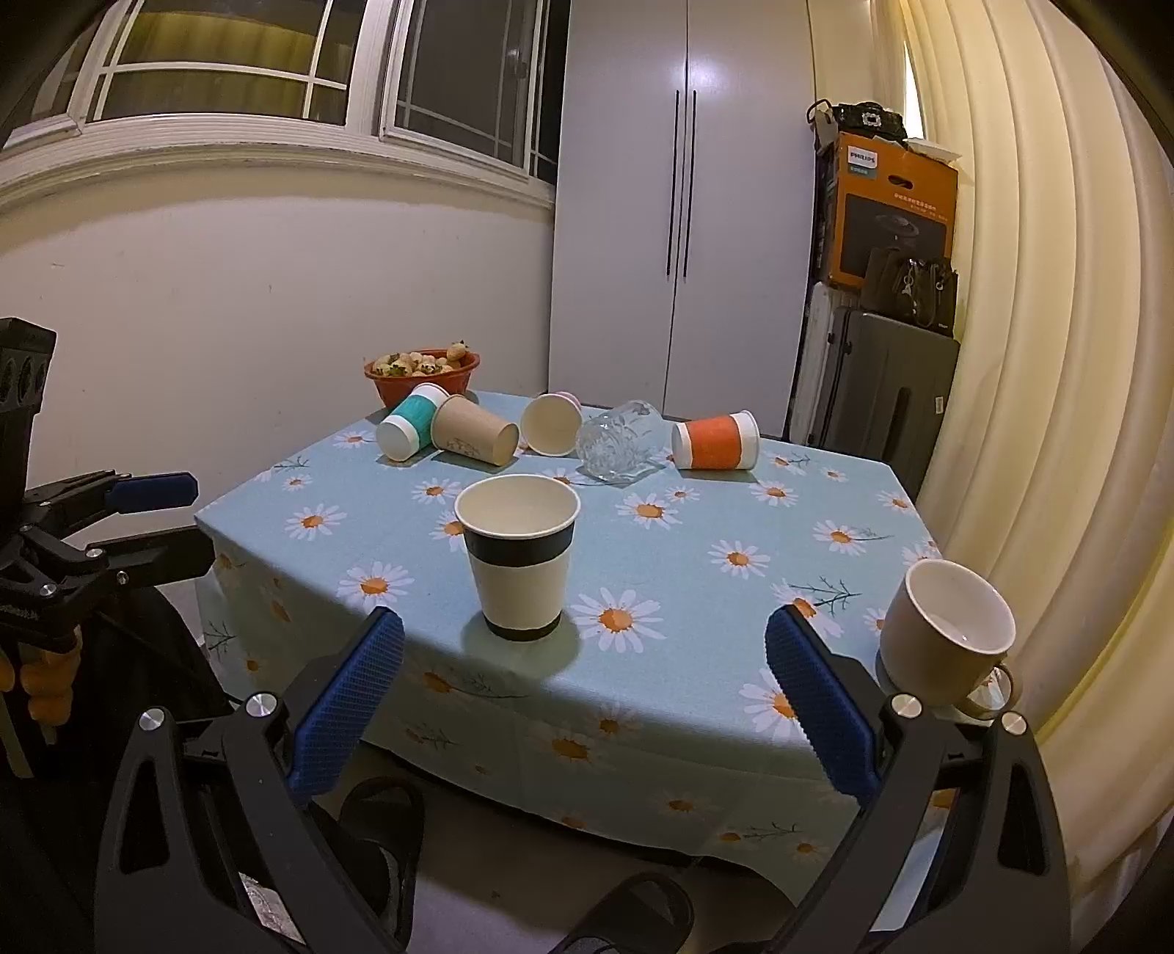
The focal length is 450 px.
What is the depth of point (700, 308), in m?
1.583
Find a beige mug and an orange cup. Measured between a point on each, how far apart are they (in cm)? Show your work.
Beige mug: at (935, 654), depth ~ 19.5 cm
Orange cup: at (723, 442), depth ~ 49.3 cm
Difference across the image ~ 16.1 cm
Depth difference = 49.3 - 19.5 = 29.8 cm
Total distance = sqrt(difference across the image**2 + depth difference**2) = sqrt(16.1**2 + 29.8**2) = 33.9 cm
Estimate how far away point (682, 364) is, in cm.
170.3
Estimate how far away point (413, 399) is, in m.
0.520
